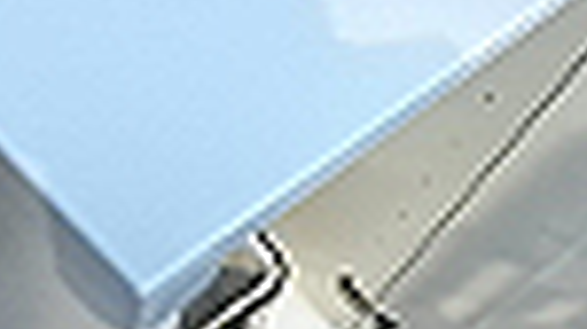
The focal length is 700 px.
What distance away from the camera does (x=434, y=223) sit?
67.9cm

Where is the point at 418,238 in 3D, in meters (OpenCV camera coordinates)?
(0.128, 0.076, 0.713)

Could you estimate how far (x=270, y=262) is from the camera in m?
0.747

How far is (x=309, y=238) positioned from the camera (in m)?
0.838

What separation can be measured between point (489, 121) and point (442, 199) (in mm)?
115

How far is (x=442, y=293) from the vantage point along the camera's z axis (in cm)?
73.9

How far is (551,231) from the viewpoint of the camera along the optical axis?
58.8cm

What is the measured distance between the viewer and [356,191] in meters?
0.728

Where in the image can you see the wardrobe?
(74, 105)

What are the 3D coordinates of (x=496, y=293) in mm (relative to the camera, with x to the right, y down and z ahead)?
(204, 130, 683)

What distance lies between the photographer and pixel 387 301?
2.659 feet

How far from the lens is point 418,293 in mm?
767
